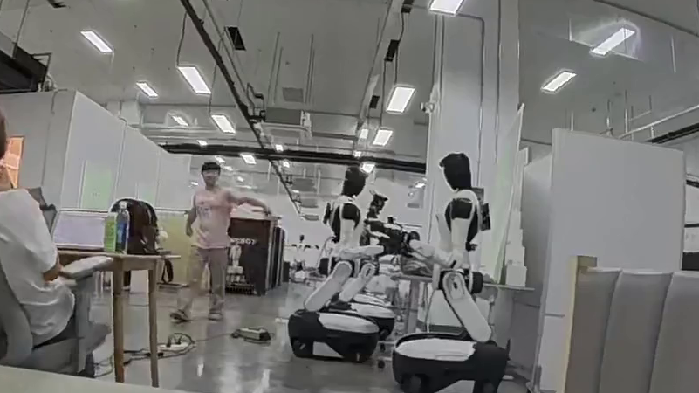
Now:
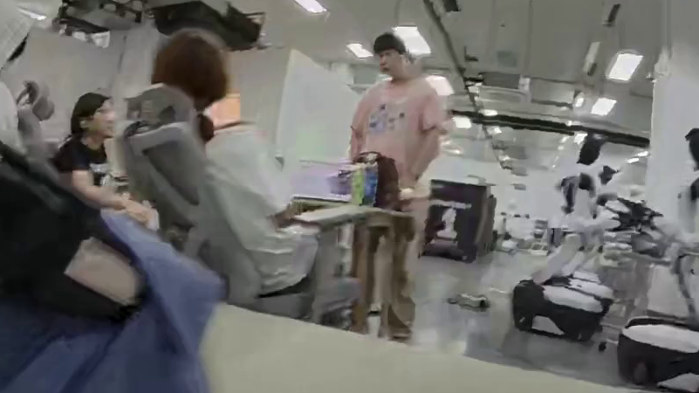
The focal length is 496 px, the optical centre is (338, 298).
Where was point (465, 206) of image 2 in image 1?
[251, 241]
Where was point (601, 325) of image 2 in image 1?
[380, 344]
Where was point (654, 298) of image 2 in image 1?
[432, 313]
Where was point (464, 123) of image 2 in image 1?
[252, 159]
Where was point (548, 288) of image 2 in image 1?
[323, 315]
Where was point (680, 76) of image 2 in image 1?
[453, 105]
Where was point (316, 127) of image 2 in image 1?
[101, 171]
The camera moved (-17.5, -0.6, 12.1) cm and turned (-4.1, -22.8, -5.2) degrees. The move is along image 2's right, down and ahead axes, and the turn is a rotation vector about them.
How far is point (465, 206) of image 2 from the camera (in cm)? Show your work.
In image 1: (251, 241)
Lens distortion: small
Without the rotation = (251, 241) rotated by (4.1, 22.8, 5.2) degrees = (459, 205)
Disparity in x = 459 - 465 = -6 px, too small to triangulate
Estimated depth ≈ 672.2 cm
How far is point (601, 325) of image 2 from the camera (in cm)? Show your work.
In image 1: (380, 344)
Lens distortion: too large to triangulate
Estimated depth ≈ 347.2 cm
